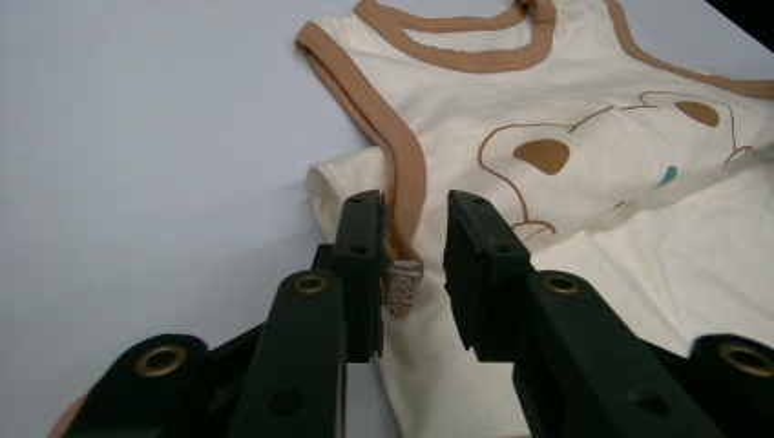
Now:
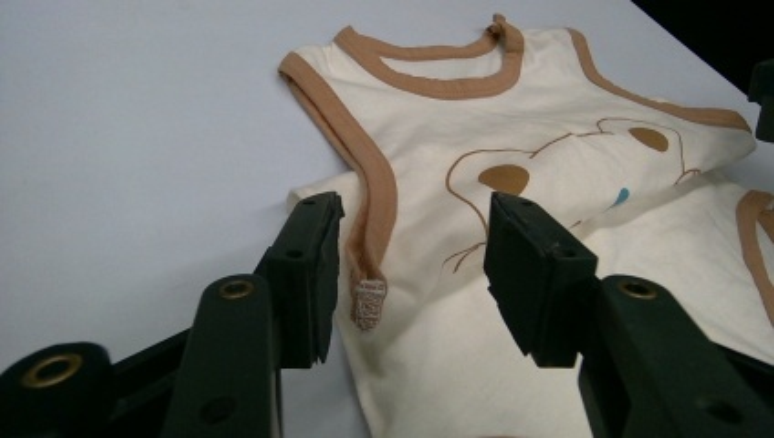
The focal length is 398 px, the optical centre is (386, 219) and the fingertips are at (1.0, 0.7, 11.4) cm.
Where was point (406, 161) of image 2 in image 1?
[434, 136]
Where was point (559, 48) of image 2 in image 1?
[594, 19]
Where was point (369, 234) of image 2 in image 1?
[399, 212]
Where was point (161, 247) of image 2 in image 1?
[175, 226]
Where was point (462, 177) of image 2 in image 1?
[496, 153]
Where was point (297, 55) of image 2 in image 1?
[316, 25]
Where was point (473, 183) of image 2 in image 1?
[508, 158]
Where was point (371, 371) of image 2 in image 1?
[400, 362]
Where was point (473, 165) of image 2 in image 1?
[507, 139]
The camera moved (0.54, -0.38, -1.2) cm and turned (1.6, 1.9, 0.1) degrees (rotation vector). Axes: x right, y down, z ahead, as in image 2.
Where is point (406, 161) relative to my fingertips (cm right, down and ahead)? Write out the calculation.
In image 1: (434, 136)
Lens distortion: small
With the camera's turn undone = (434, 136) rotated by (-1.6, -1.9, -0.1) degrees = (420, 148)
Shift in x = 420 - 406 = 14 px
Pixels from centre = 420 - 386 = 34 px
Depth = (focal length · move right - pixels from centre · move ahead) / shift = (398 · 0.54 - 34 · (-1.2)) / 14 = (214.92 - (-40.8)) / 14 = 255.72 / 14 = 18.3 cm
Right of the camera = (x - centre x) · depth / focal length = (406 - 386) · 18.3 / 398 = 0.9 cm
Down from the camera = (y - centre y) · depth / focal length = (161 - 219) · 18.3 / 398 = -2.7 cm
From the fingertips = (right, down, depth) - fingertips = (0.9, -2.7, 18.3) - (1.0, 0.7, 11.4) = (-0.1, -3.4, 6.9) cm
Would closing now pinch that exact spot? no
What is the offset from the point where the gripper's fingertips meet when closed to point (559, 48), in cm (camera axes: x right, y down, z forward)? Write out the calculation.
In image 1: (594, 19)
Lens distortion: small
With the camera's turn undone = (594, 19) rotated by (-1.6, -1.9, -0.1) degrees = (575, 36)
Shift in x = 575 - 559 = 16 px
Pixels from centre = 575 - 386 = 189 px
Depth = (focal length · move right - pixels from centre · move ahead) / shift = (398 · 0.54 - 189 · (-1.2)) / 16 = (214.92 - (-226.8)) / 16 = 441.72 / 16 = 27.6 cm
Right of the camera ≈ 12.1 cm
Down from the camera ≈ -12.0 cm
From the fingertips = (right, down, depth) - fingertips = (12.1, -12.0, 27.6) - (1.0, 0.7, 11.4) = (11.1, -12.7, 16.2) cm
Would closing now pinch that exact spot? no
